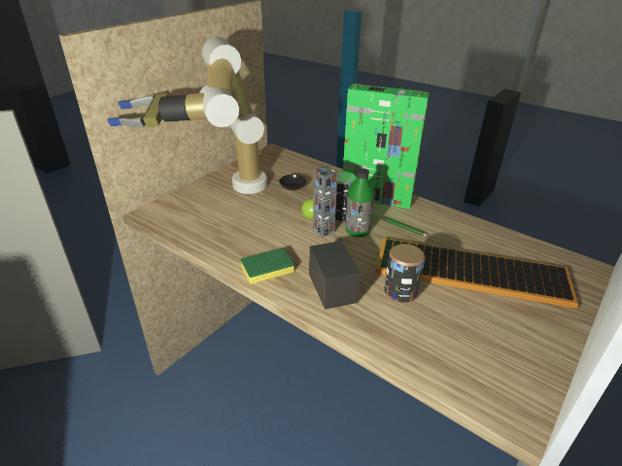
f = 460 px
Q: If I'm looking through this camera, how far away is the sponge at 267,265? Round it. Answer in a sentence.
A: It's 1.06 meters away.
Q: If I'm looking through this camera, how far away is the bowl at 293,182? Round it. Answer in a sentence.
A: It's 1.42 meters away.
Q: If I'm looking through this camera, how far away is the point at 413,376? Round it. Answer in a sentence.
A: It's 0.85 meters away.
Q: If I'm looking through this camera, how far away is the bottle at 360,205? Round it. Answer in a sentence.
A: It's 1.14 meters away.
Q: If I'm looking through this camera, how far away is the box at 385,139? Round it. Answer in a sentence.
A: It's 1.22 meters away.
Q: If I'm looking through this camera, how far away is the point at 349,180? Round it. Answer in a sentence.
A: It's 1.19 meters away.
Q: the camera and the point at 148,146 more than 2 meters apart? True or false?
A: False.
